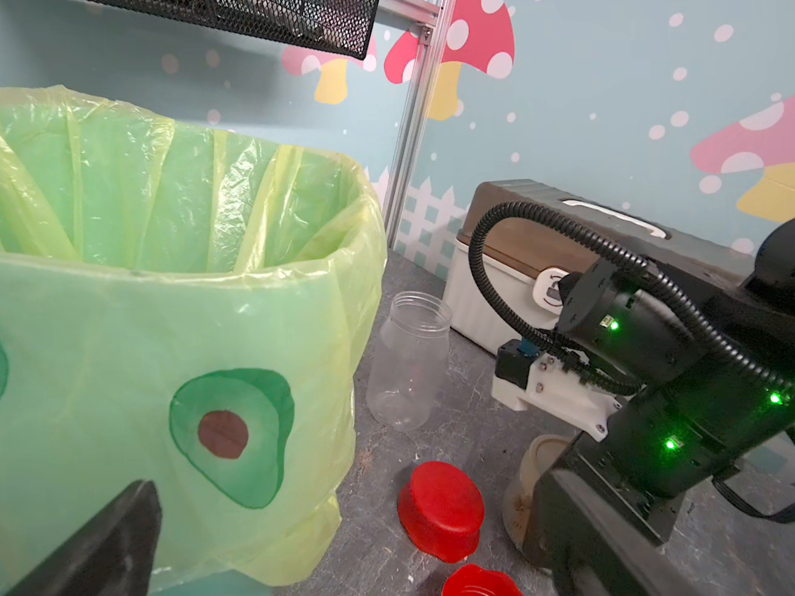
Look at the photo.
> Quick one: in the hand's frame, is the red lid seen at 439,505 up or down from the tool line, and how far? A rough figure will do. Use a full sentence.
In the tool frame, the vertical correction needed to align with the red lid seen at 439,505 is 22 centimeters down.
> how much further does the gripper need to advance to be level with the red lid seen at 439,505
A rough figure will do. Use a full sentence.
The axial distance from the jaws to the red lid seen at 439,505 is 16 centimeters.
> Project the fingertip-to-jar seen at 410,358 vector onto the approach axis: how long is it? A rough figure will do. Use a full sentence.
The forward distance from the fingertips along the gripper's axis to the jar seen at 410,358 is 26 centimeters.
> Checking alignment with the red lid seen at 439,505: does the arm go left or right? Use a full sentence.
To line up with the red lid seen at 439,505, the gripper must shift right.
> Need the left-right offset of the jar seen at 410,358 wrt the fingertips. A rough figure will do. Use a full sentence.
In the left-right direction, the jar seen at 410,358 is displaced from the claw by 6 centimeters to the right.
